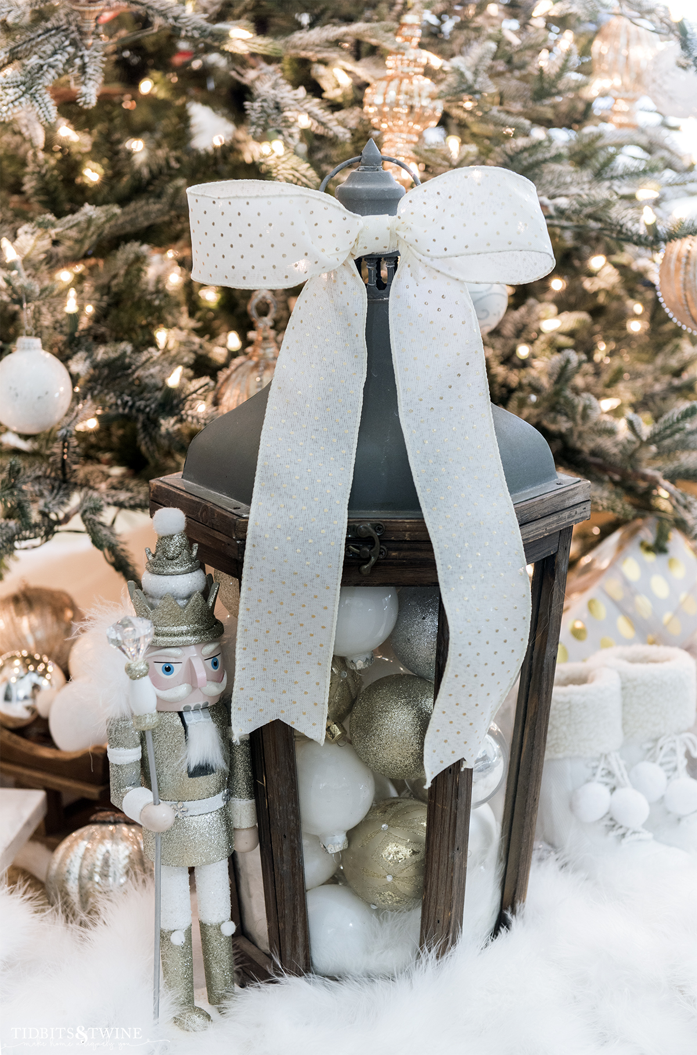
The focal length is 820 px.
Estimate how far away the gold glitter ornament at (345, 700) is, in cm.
75.0
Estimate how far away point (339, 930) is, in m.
0.798
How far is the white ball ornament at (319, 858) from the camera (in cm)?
79.4
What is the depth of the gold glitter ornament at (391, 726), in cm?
73.2
